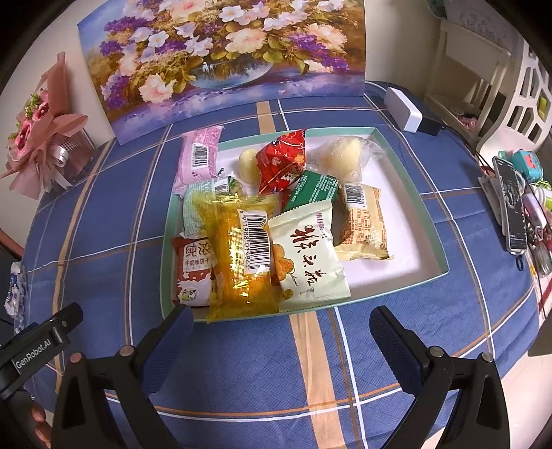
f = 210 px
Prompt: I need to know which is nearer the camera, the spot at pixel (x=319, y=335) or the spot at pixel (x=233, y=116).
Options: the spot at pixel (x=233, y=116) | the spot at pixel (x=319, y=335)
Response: the spot at pixel (x=319, y=335)

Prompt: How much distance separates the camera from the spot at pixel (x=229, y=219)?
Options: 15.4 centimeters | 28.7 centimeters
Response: 15.4 centimeters

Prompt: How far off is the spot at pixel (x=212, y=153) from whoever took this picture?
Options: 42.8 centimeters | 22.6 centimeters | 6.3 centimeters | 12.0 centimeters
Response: 22.6 centimeters

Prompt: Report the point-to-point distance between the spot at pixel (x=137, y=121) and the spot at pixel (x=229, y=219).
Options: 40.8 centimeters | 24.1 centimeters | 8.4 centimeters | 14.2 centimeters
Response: 40.8 centimeters

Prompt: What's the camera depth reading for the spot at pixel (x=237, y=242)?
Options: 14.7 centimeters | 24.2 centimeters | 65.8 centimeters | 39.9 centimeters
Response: 14.7 centimeters

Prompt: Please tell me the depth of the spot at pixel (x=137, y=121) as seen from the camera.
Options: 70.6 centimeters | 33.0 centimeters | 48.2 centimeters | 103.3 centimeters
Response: 33.0 centimeters

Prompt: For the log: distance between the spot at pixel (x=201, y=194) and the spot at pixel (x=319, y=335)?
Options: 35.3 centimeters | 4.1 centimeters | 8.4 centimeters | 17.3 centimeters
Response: 17.3 centimeters

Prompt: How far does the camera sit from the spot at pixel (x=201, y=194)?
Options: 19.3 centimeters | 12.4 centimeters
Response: 19.3 centimeters

